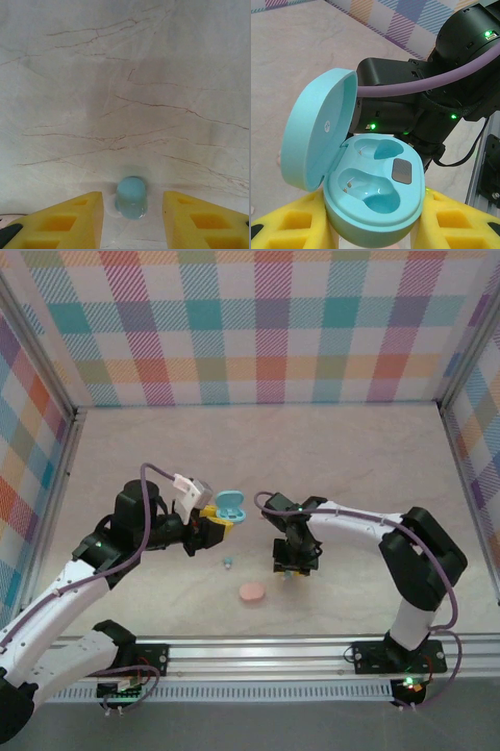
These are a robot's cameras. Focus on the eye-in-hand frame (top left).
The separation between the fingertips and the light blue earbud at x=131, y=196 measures 0.3 cm.
